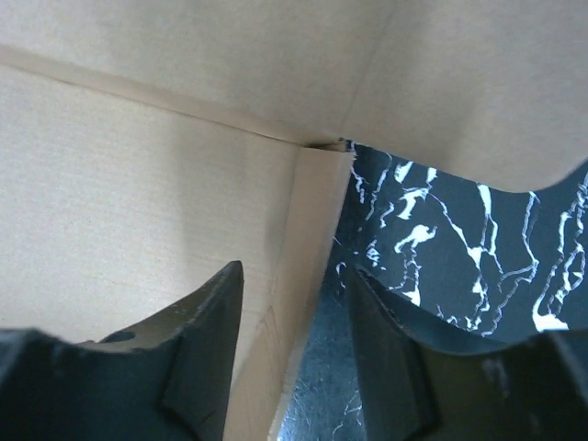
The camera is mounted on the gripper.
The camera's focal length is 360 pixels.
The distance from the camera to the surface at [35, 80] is 15.7 cm.
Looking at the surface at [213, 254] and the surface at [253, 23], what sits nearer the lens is the surface at [253, 23].
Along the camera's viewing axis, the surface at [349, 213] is 18.2 cm out.
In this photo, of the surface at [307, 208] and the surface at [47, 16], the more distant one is the surface at [307, 208].
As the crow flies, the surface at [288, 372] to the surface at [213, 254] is 7.6 cm.
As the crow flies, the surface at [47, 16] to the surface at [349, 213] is 13.7 cm.
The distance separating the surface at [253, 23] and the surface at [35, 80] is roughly 12.9 cm.
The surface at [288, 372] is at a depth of 12.6 cm.
